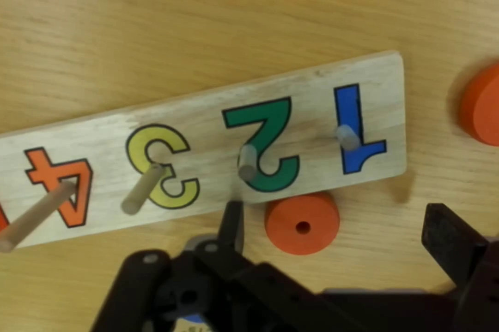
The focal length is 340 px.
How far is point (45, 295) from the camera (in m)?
0.20
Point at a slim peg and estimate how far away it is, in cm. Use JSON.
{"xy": [17, 231], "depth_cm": 12.0}
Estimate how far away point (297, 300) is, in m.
0.08
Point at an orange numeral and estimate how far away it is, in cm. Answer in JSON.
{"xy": [48, 173], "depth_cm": 15.0}
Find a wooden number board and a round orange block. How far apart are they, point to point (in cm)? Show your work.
Wooden number board: pixel (278, 113), depth ≈ 14.0 cm
Round orange block: pixel (301, 216), depth ≈ 16.0 cm
Gap in the image plane ≈ 4.7 cm
Depth gap = 16.0 − 14.0 = 2.0 cm
Distance = √(gap in the image plane² + depth gap²) = √(4.7² + 2.0²) = 5.1 cm
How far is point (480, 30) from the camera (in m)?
0.13
